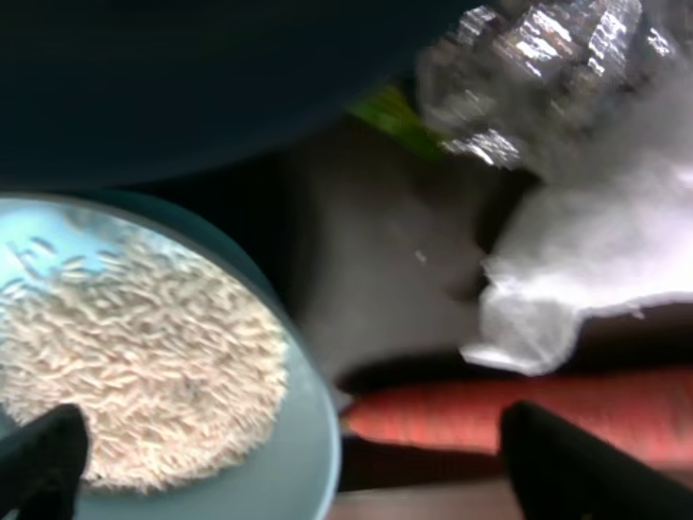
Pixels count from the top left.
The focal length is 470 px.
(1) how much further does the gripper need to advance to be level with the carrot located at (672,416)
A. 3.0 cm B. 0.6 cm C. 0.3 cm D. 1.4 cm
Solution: A
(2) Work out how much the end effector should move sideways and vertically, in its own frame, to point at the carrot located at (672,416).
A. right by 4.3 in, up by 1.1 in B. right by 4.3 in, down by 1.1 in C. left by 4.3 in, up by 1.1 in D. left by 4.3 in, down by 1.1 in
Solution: B
